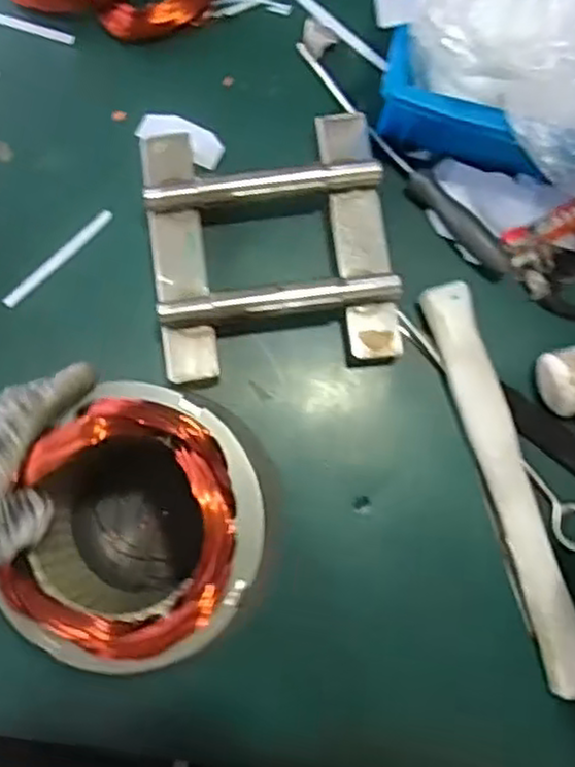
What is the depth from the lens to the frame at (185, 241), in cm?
56.4
